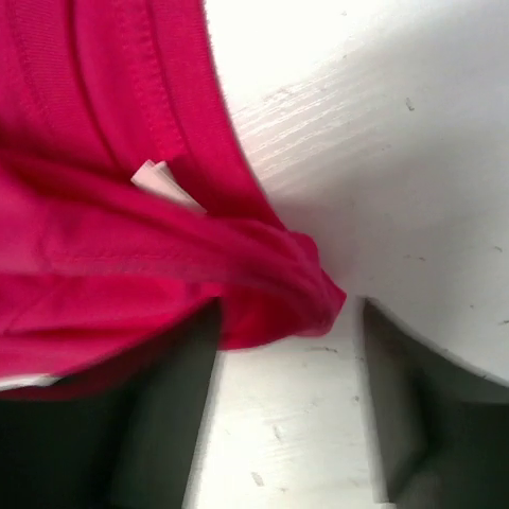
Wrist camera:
Which half of the photo would a careless crop have to discard to lose the small white tag near <154, 177>, right or left? Answer in JSON.
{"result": "left"}

From the camera's view, does the small white tag near <154, 177> add to the count of things on the gripper's right side? Answer in JSON.
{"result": "no"}

